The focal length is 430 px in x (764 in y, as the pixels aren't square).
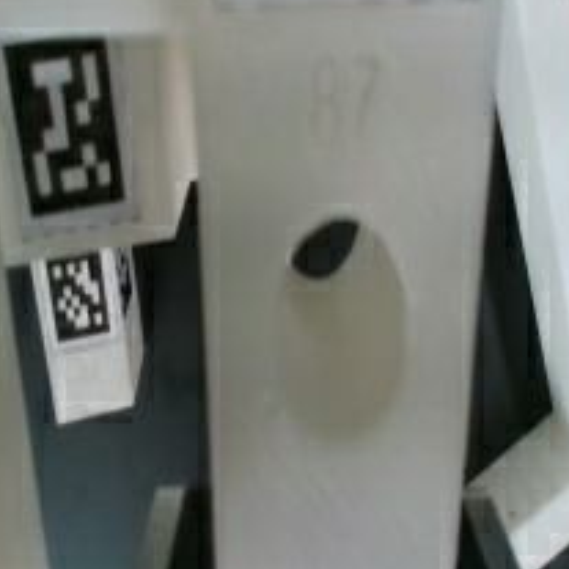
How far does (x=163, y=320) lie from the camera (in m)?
0.209

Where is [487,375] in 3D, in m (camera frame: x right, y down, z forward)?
(0.107, 0.027, 0.228)

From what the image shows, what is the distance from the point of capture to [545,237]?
0.628 feet

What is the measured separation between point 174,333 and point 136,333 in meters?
0.021

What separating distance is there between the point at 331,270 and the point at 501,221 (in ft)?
0.278

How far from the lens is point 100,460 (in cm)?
22.2

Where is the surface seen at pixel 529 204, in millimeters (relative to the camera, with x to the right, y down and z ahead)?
(112, -20, 198)

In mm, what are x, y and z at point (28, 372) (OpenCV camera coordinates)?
(-122, 24, 209)

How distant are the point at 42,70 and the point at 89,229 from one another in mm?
20

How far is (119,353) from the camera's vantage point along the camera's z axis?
0.581 feet

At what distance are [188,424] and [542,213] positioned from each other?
0.572 ft

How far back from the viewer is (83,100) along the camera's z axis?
9.0 centimetres

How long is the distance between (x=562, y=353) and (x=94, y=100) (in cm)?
21.1

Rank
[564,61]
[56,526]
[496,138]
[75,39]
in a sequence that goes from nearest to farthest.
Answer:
[75,39], [564,61], [496,138], [56,526]

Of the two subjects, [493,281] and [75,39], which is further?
[493,281]

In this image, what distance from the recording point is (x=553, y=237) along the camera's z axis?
185 mm

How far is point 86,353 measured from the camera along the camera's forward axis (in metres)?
0.175

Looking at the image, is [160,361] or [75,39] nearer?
[75,39]

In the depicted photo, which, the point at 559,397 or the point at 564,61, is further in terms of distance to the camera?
the point at 559,397

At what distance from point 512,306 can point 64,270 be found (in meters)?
0.208

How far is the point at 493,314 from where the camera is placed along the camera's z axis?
0.222 meters

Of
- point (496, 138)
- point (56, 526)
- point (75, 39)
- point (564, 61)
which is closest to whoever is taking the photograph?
point (75, 39)

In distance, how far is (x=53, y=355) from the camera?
0.174 metres
